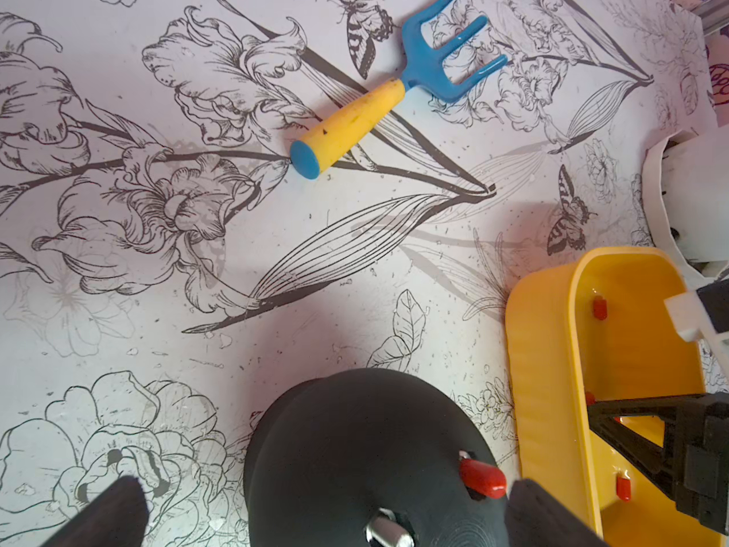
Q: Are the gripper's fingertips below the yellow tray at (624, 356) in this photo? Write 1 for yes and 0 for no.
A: 1
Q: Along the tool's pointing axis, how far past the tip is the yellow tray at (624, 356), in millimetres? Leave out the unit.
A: 233
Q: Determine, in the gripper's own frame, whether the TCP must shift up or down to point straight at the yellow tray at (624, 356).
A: down
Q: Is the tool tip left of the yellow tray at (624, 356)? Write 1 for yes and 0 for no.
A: 1
